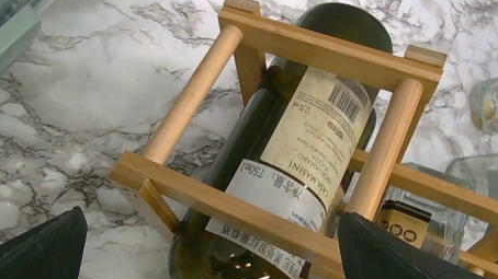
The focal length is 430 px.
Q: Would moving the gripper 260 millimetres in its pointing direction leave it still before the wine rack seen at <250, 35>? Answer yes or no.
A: no
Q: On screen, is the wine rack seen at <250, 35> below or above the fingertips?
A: above
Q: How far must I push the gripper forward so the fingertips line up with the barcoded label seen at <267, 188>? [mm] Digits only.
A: 55
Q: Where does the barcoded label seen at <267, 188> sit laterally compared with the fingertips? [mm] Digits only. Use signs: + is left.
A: -26
